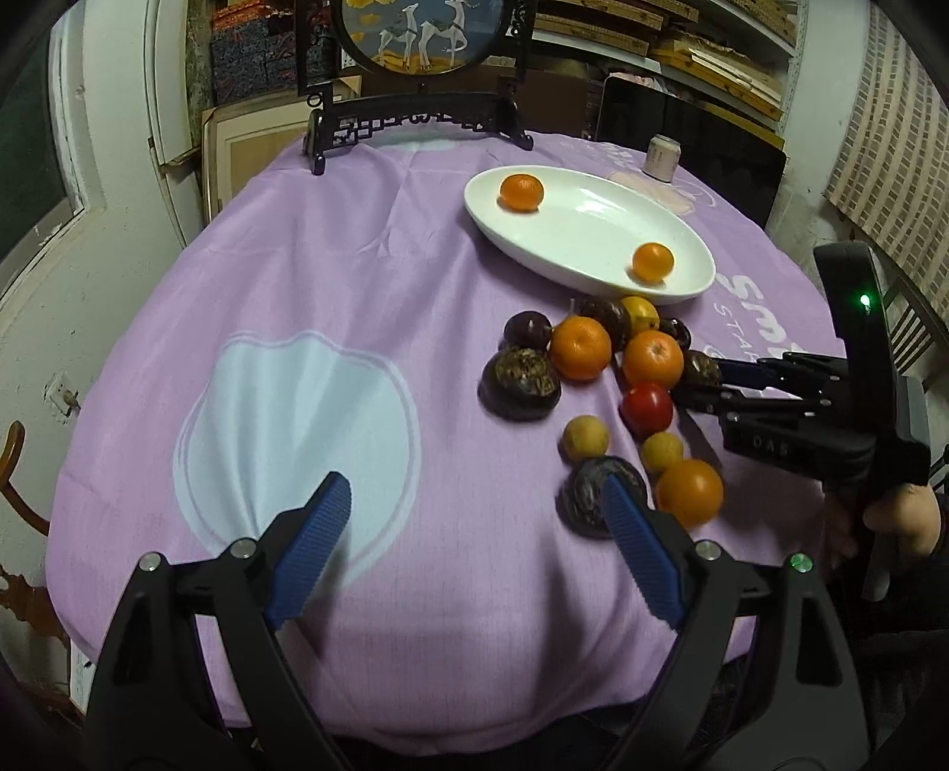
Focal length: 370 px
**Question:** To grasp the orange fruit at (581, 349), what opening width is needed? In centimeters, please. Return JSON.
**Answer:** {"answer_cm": 3.7}

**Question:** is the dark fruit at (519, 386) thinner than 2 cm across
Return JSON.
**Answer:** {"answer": false}

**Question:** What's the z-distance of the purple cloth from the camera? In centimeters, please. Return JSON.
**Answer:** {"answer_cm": 22.4}

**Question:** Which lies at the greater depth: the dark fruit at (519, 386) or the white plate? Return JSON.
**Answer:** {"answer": "white plate"}

